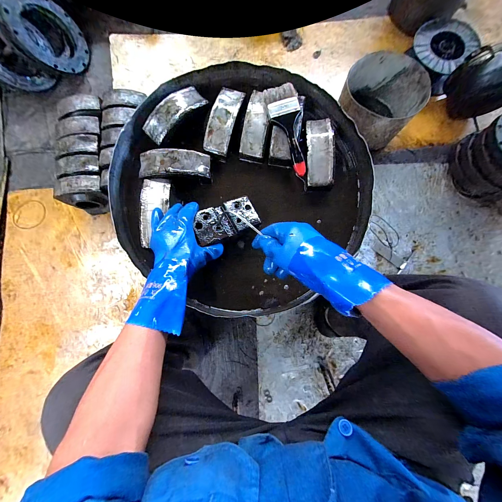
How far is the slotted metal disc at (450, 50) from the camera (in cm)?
86.8
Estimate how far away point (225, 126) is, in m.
0.492
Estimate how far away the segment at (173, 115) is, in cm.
49.6
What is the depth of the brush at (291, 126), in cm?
47.2
